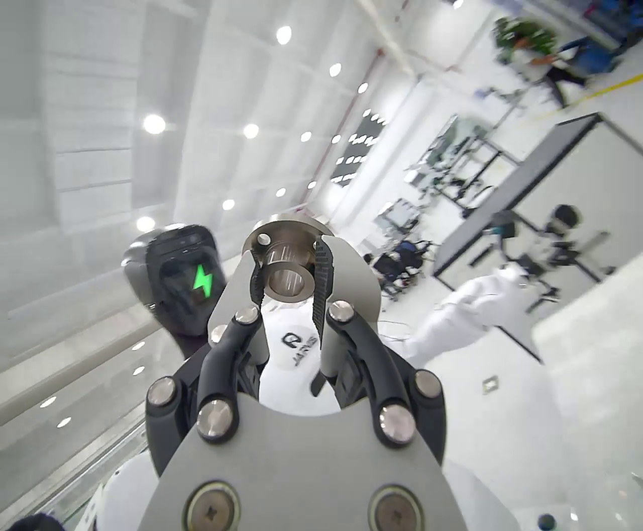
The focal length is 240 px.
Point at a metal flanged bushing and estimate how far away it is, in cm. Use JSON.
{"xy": [282, 242], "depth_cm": 13.3}
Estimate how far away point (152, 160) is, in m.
3.489
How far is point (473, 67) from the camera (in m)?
4.632
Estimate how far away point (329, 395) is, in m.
0.383
